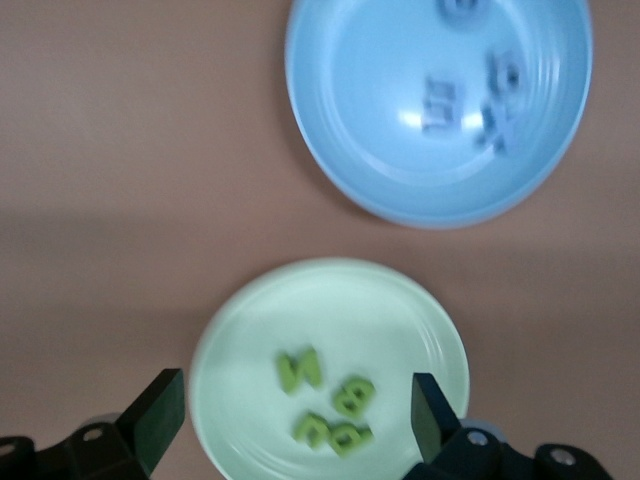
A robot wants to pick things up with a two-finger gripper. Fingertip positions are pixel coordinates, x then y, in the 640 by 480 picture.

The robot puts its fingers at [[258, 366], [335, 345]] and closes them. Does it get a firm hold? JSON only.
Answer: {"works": true}

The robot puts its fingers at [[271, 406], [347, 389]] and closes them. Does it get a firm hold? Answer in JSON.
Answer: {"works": false, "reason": "misses"}

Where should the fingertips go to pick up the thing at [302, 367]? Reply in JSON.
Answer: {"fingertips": [[265, 375], [333, 361]]}

